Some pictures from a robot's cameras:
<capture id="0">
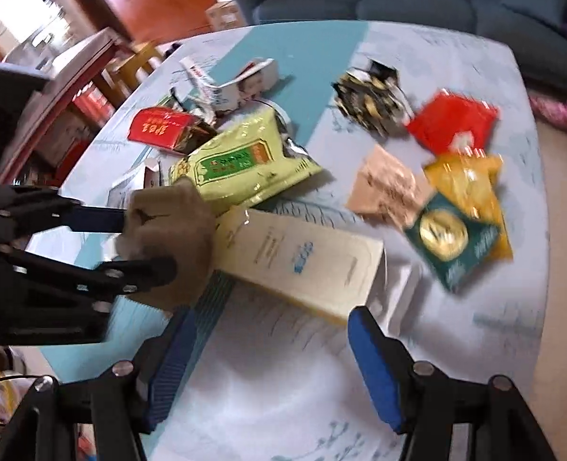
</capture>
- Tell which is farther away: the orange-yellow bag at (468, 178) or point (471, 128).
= point (471, 128)
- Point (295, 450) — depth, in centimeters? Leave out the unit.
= 15.7
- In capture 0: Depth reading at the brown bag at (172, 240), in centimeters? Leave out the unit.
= 17.1
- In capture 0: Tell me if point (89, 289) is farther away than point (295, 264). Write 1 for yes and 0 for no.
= 0
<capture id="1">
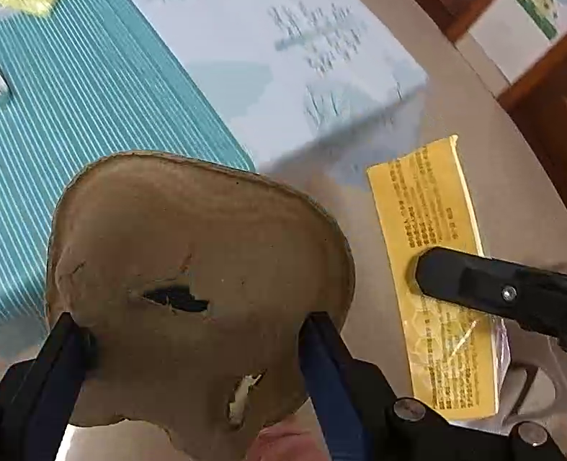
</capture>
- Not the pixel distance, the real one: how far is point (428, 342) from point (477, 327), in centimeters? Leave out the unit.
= 2.2
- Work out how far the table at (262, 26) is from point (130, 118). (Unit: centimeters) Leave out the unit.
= 15.8
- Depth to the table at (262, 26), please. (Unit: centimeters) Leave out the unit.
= 36.3
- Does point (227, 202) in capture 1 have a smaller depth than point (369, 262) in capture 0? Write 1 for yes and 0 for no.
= 1
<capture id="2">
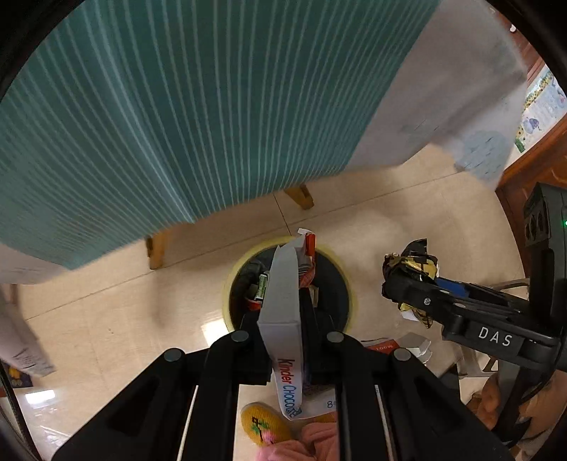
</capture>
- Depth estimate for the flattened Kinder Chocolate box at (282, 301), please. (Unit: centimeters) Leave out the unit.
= 7.8
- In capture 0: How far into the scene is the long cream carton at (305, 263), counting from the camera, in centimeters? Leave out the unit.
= 17.5
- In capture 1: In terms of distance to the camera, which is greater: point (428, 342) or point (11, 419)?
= point (428, 342)
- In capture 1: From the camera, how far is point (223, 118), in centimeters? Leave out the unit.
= 31.1
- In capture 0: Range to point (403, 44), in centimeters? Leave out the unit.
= 33.1
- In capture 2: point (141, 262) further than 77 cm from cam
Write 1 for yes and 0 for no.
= 0
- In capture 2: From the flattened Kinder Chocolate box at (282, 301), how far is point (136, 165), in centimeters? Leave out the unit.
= 7.8
